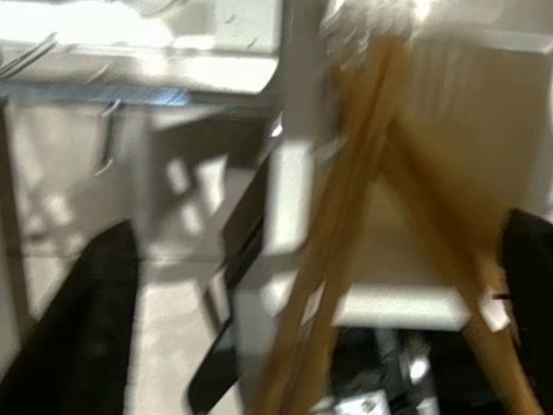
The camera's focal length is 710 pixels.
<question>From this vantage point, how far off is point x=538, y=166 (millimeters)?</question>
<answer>174 mm</answer>
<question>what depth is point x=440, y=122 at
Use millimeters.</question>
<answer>202 mm</answer>
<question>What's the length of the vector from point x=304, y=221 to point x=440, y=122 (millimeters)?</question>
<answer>53 mm</answer>
